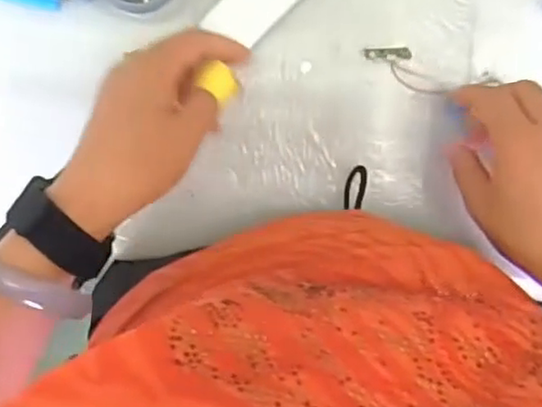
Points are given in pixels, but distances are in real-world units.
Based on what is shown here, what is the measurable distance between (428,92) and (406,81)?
1.7 cm

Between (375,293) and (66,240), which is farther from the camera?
(66,240)

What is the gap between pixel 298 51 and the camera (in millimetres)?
457

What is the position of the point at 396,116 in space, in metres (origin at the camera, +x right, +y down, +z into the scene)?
(0.089, -0.063, 0.468)

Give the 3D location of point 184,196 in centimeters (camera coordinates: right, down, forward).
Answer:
(-6.3, -0.5, 46.7)

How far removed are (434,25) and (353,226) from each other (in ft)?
0.55

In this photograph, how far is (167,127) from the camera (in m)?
0.35

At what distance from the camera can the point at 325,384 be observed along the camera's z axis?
21.0 cm

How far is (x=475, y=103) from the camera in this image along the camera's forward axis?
16.93 inches

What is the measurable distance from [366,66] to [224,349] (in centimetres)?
29.8

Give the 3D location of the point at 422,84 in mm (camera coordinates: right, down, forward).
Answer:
(107, -85, 465)

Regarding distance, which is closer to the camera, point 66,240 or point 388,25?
point 66,240

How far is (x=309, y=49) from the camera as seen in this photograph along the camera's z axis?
45.7cm

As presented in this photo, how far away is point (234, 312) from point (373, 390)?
2.04 inches

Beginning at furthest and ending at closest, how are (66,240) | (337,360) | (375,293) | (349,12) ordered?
(349,12) > (66,240) > (375,293) > (337,360)

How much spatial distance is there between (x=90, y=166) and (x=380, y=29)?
0.769 feet

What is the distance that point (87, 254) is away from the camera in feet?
1.16

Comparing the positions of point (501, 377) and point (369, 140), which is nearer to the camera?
point (501, 377)

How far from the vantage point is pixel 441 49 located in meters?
0.46

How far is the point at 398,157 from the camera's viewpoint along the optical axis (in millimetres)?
471

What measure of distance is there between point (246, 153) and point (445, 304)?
0.810 feet

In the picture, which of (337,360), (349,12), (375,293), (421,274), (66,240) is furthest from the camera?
(349,12)

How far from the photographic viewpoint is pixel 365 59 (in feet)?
1.50
